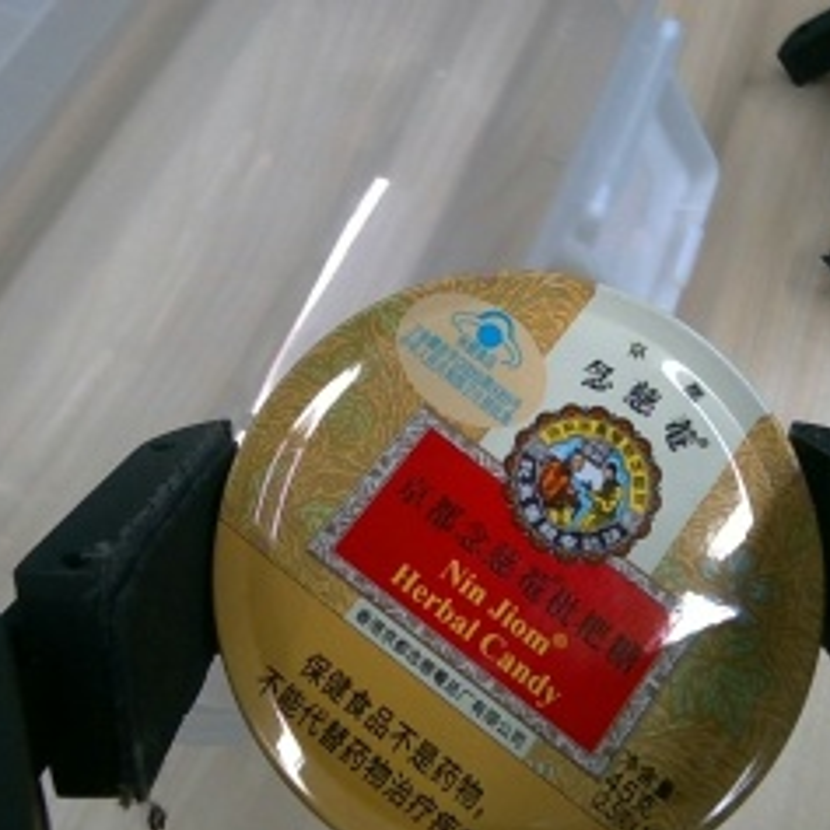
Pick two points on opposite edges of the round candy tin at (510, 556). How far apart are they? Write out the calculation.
Physical size ≈ 6.6 cm
Edges: (218, 556), (817, 556)
Size in the image = 817 - 218 = 599 px
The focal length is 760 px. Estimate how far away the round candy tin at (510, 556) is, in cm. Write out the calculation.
Distance = focal length · physical size / size in the image = 760 · 6.6 / 599 = 8.4 cm
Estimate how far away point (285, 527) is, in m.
0.083
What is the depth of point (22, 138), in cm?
29.1
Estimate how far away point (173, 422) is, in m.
0.253
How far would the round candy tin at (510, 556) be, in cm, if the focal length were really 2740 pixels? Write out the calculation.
Distance = focal length · physical size / size in the image = 2740 · 6.6 / 599 = 30.2 cm
